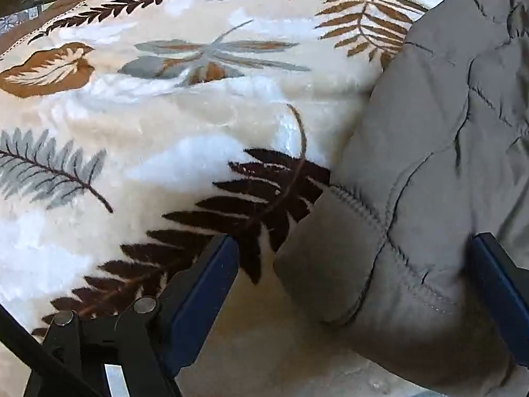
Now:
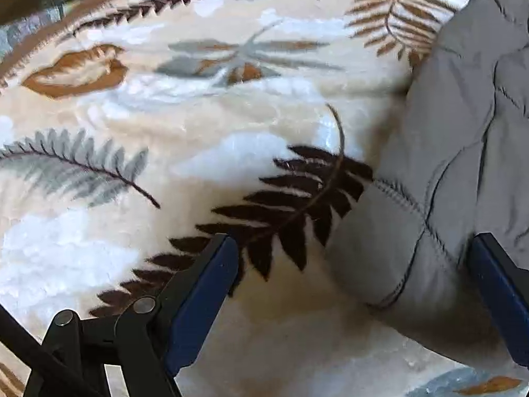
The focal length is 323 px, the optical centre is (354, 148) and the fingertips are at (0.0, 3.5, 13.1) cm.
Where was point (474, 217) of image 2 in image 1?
[443, 228]
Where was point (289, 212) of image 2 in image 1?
[244, 220]
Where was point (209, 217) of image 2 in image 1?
[160, 223]
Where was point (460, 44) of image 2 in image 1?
[433, 40]
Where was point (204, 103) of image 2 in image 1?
[161, 104]
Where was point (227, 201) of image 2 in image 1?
[180, 207]
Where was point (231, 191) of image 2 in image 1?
[183, 196]
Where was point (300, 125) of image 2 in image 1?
[258, 127]
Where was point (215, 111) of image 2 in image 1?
[172, 112]
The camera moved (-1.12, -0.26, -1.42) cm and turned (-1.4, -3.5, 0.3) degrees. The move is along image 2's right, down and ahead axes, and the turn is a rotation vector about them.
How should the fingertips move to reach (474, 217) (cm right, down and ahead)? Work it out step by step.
In image 1: (443, 228)
Lens distortion: too large to triangulate
Depth ≈ 11.9 cm
Right of the camera ≈ 4.7 cm
Down from the camera ≈ 2.7 cm
From the fingertips = (right, down, depth) - fingertips = (4.7, 2.7, 11.9) - (0.0, 3.5, 13.1) = (4.7, -0.8, -1.2) cm
If I closed now, would that point be between the fingertips? maybe
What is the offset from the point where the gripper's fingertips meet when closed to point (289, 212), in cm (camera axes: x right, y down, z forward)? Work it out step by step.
In image 1: (244, 220)
Lens distortion: too large to triangulate
Depth ≈ 17.6 cm
Right of the camera ≈ -3.7 cm
Down from the camera ≈ 3.6 cm
From the fingertips = (right, down, depth) - fingertips = (-3.7, 3.6, 17.6) - (0.0, 3.5, 13.1) = (-3.7, 0.1, 4.5) cm
If I closed now, would that point be between the fingertips? no
